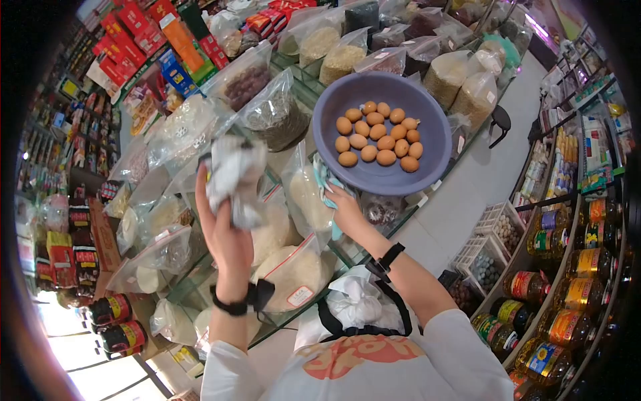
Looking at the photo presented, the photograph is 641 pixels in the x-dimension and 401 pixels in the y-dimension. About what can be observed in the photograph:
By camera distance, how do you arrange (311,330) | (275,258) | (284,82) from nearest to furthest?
(311,330), (275,258), (284,82)

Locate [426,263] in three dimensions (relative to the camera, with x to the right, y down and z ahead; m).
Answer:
(0.731, 0.476, 1.343)

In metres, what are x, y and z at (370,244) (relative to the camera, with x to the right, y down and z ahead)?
(0.087, 0.092, 0.403)

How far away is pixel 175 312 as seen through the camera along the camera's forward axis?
51.5 centimetres

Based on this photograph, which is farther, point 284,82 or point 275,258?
point 284,82

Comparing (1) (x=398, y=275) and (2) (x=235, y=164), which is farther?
(1) (x=398, y=275)

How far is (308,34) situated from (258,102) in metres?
0.425

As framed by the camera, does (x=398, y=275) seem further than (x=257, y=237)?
No

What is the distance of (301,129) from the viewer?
72.7 centimetres

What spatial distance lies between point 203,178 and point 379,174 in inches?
17.65

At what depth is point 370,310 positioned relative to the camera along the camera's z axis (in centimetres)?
37.5

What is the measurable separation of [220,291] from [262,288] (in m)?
0.080

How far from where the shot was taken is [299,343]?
406 mm

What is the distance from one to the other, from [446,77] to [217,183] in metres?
0.776

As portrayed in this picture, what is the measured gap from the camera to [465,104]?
1.872ft

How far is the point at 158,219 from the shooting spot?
1.897 feet

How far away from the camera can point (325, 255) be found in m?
0.605

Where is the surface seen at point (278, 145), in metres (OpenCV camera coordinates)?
(-0.174, -0.190, 0.703)

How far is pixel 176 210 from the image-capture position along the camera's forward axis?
0.629 metres

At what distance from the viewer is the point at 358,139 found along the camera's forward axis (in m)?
0.566

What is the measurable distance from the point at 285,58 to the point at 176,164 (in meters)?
0.658

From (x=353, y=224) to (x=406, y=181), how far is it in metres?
0.220

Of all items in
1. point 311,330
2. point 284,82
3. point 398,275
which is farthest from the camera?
point 284,82
